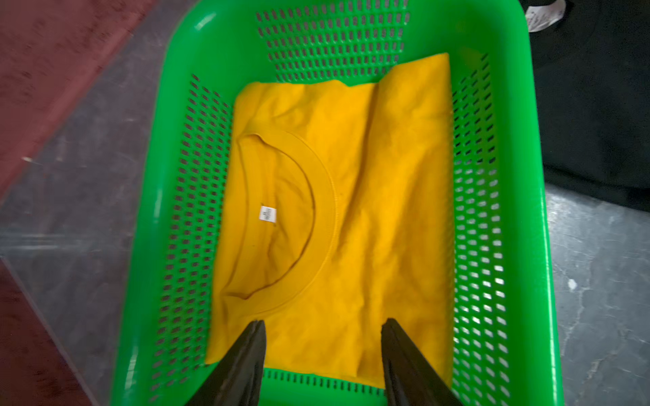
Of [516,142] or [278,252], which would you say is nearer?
[516,142]

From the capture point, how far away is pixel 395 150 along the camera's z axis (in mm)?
205

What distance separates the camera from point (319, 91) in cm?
24.7

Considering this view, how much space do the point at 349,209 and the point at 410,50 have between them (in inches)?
6.05

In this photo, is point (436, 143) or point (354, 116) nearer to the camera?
point (436, 143)

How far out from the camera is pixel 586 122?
20.3 cm

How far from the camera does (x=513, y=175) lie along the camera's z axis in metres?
0.15

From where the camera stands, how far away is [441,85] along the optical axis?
20.3 centimetres

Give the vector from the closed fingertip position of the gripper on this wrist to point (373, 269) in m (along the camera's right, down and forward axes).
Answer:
(0.045, 0.007, 0.109)

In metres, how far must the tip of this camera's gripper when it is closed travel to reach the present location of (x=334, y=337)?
0.13

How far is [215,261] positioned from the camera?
8.99 inches

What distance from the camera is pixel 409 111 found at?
0.21 m

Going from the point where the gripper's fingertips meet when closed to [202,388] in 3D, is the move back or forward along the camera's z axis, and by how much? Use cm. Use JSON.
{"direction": "back", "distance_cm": 3.3}

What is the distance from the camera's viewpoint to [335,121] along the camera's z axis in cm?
24.0

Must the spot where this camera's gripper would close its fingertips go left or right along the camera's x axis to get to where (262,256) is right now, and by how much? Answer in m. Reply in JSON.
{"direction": "left", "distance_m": 0.061}

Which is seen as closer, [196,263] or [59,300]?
[196,263]

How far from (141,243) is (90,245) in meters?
0.20

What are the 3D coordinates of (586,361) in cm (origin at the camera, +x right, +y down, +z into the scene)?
(22.4, 12.8, 19.2)

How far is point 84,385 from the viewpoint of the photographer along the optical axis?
264 mm

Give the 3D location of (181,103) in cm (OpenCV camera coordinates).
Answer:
(-11.8, -7.7, 19.0)

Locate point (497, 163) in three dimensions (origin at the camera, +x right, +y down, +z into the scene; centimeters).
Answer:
(12.2, -2.4, 15.8)

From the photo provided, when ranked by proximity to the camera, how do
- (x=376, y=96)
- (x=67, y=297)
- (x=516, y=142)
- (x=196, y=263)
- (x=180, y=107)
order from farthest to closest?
(x=67, y=297) → (x=376, y=96) → (x=196, y=263) → (x=180, y=107) → (x=516, y=142)

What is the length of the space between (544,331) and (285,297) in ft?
0.60

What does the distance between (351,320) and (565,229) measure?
0.693 feet

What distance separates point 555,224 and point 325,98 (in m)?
0.25

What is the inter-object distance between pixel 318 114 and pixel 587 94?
248 mm

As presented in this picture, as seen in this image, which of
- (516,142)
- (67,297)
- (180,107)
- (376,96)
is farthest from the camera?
(67,297)
